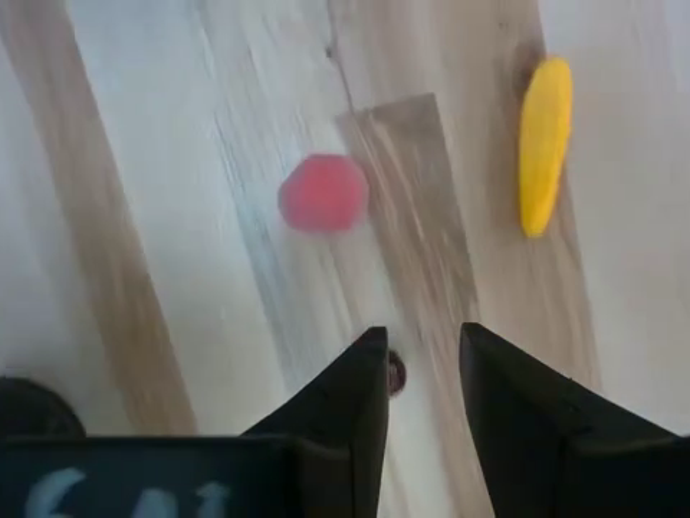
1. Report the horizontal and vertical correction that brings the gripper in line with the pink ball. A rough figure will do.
left 0.03 meters and up 0.02 meters
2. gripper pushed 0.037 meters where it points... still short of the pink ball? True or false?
true
